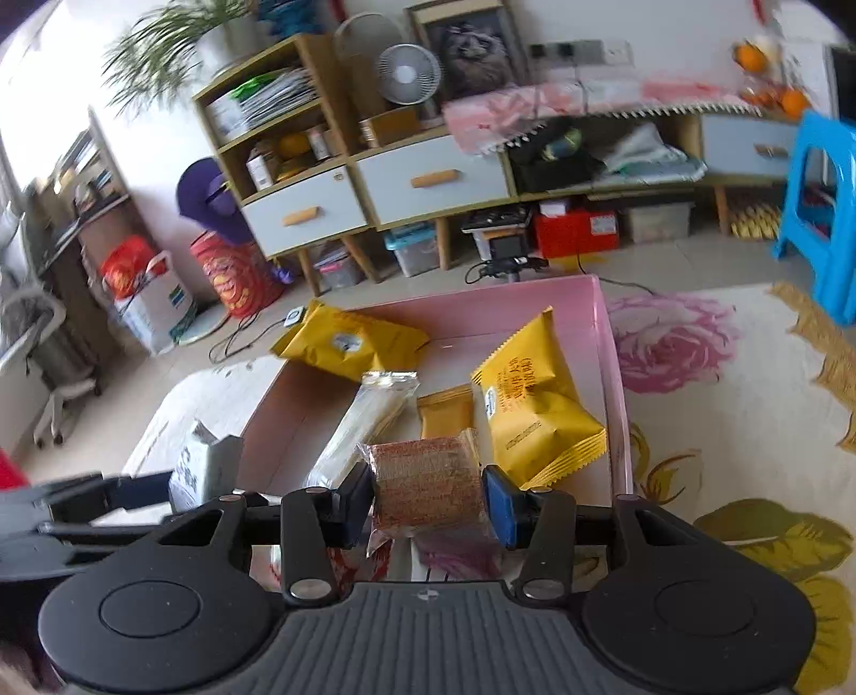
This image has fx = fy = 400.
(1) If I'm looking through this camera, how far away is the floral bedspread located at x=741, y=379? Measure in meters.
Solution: About 0.222 meters.
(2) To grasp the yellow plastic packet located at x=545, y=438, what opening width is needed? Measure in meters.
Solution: I'd put it at 0.051 meters.
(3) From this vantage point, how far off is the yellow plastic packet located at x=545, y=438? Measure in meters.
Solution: About 0.190 meters from the camera.
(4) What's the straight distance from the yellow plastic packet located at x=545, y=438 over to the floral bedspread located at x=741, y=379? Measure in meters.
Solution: ~0.173 meters
